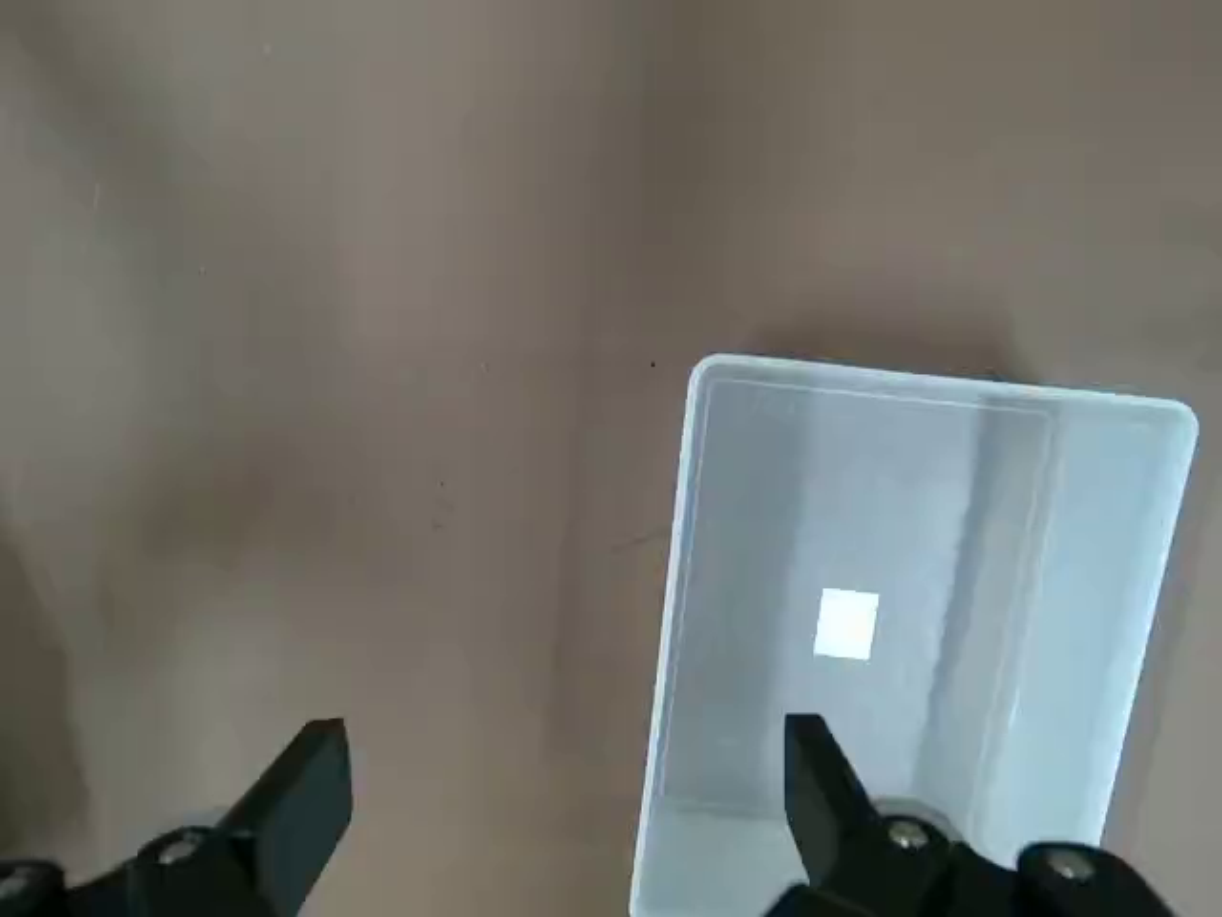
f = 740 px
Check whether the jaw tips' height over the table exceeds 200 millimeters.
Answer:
Yes.
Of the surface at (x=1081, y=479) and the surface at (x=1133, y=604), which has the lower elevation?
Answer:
surface at (x=1081, y=479)
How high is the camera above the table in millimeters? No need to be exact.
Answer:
458
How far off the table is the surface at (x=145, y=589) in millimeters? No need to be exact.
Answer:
0
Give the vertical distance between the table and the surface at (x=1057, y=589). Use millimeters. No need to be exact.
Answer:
21
